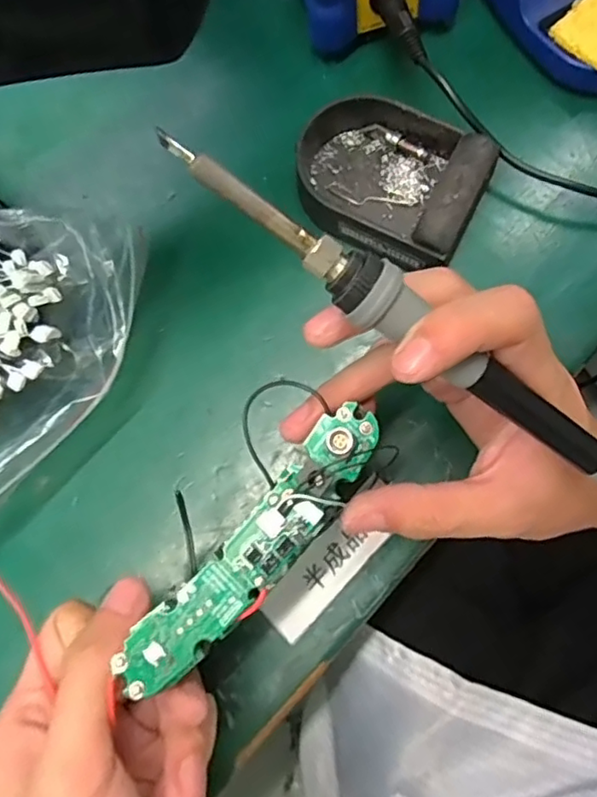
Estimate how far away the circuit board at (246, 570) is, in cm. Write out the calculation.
Endpoints: (374, 415), (121, 698)
Actual span ≈ 12.9 cm
Span in the image = √((374 - 121)² + (698 - 415)²) = 380 px
Focal length ≈ 600 px
Depth = focal length × actual span / span in the image = 600 × 12.9 / 380 = 20.4 cm
